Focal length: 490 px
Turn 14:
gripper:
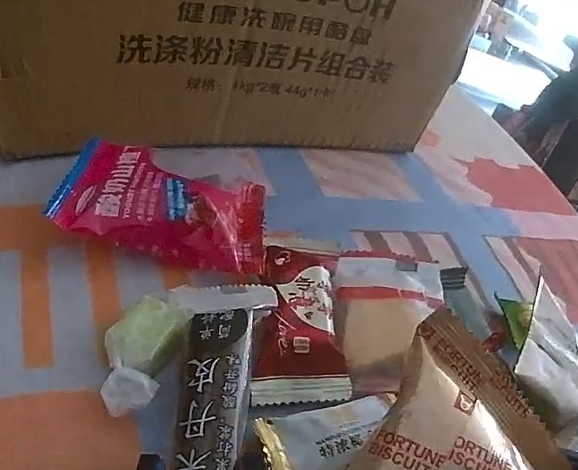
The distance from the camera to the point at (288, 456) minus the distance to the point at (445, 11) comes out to -92 millimeters.
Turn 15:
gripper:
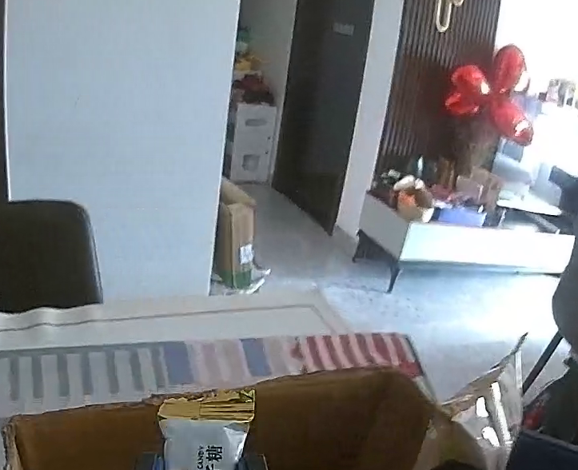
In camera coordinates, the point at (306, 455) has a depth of 295 millimeters.
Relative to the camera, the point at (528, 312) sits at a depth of 2562 millimeters.
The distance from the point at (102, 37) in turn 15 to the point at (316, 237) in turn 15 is 1976 millimeters.
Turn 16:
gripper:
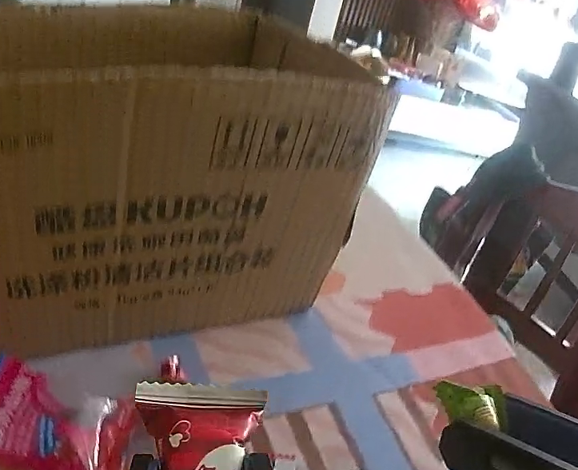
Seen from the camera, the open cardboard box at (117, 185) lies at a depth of 182 millimeters.
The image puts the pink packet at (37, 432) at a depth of 165 millimeters.
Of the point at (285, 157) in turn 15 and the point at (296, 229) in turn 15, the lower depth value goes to the point at (296, 229) in turn 15.
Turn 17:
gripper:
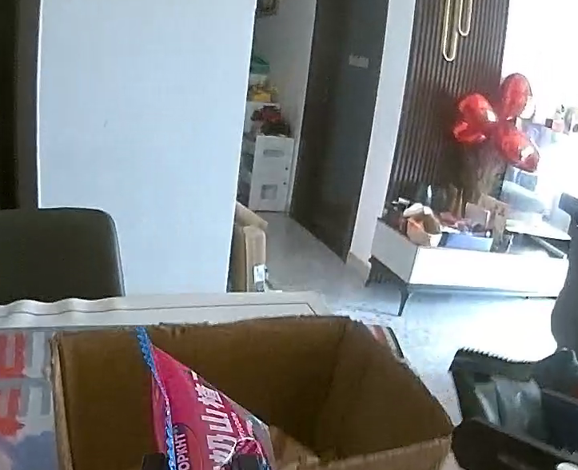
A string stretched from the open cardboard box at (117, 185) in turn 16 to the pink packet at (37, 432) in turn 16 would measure 104 millimeters.
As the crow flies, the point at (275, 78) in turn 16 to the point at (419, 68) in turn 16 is 2603 millimeters.
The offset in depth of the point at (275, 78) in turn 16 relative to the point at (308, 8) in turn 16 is -2551 millimeters.
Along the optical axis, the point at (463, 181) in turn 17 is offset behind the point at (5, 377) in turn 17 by 2284 millimeters.
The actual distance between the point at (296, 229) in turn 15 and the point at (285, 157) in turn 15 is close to 823 millimeters.
